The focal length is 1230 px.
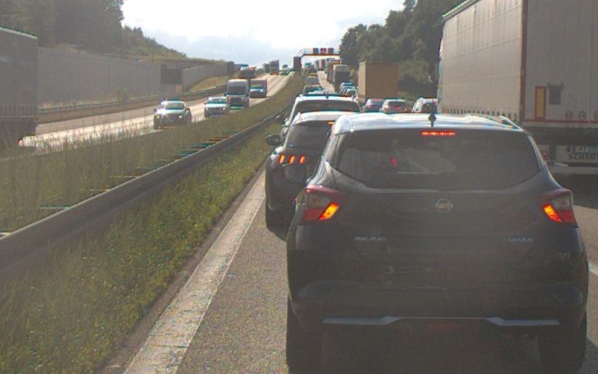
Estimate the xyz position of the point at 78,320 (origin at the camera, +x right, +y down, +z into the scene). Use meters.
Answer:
(-1.39, 0.80, 7.91)

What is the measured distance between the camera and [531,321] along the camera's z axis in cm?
661

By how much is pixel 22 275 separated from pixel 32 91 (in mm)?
39436

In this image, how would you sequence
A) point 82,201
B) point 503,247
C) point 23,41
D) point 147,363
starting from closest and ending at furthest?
point 503,247, point 147,363, point 82,201, point 23,41

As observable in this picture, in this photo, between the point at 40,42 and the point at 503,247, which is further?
the point at 40,42

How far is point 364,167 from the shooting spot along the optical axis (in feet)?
22.4

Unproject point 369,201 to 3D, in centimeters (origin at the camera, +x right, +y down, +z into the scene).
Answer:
(38, 8, 670)

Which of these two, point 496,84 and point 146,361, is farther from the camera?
point 496,84

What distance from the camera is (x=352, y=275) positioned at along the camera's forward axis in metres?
6.70

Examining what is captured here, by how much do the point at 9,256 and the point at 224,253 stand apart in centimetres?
577

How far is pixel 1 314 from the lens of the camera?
6732 millimetres

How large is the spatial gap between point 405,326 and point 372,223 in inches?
22.0

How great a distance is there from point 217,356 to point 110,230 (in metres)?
3.88

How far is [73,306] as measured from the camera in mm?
7330

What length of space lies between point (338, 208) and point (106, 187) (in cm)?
476

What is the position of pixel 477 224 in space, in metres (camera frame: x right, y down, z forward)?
(0.96, 0.19, 6.62)

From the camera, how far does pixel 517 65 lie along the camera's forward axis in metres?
22.6

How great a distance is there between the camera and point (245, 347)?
26.0 ft

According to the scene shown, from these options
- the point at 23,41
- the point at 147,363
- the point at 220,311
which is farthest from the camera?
the point at 23,41

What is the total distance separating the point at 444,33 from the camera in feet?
115

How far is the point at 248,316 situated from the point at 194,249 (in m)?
3.78

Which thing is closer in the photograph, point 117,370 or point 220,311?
point 117,370

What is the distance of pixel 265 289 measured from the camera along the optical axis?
10401 mm
